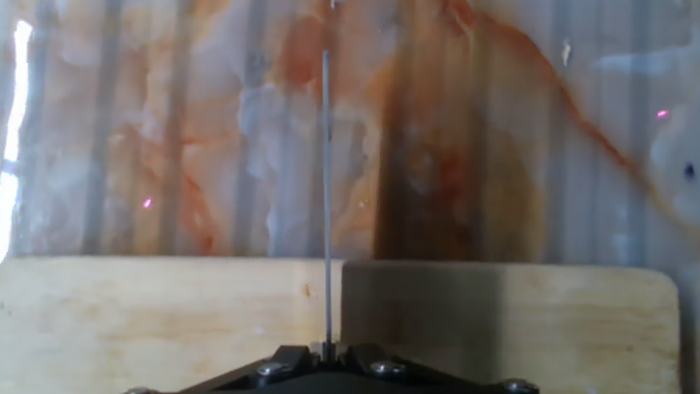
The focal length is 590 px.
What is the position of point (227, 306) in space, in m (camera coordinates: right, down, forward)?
(-0.060, 0.053, 0.290)

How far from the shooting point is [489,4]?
1.023 ft

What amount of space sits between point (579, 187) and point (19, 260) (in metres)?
0.285

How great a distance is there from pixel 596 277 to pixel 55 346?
26.4 cm

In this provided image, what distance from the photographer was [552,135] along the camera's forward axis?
304mm

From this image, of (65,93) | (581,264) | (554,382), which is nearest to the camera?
(554,382)

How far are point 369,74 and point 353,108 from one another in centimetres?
2.0

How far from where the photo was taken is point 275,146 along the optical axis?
312 mm

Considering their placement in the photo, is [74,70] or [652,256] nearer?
[652,256]

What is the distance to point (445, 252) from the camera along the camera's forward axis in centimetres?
30.2

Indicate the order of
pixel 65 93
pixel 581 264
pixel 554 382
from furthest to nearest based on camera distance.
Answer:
pixel 65 93 → pixel 581 264 → pixel 554 382

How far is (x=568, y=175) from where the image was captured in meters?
0.302

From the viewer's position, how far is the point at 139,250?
1.023 feet

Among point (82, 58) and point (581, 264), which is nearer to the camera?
point (581, 264)

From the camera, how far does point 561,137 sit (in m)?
0.304

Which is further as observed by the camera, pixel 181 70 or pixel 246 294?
pixel 181 70

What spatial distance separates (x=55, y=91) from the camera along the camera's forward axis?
0.320 m

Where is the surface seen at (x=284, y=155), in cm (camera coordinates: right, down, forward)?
(-3.5, -2.2, 31.1)

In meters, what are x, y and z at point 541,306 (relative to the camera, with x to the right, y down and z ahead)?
(0.090, 0.051, 0.281)

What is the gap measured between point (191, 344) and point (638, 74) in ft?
0.860

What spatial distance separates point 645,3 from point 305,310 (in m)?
0.234

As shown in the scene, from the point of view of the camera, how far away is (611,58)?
1.005 feet

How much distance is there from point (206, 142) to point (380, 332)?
0.134 m
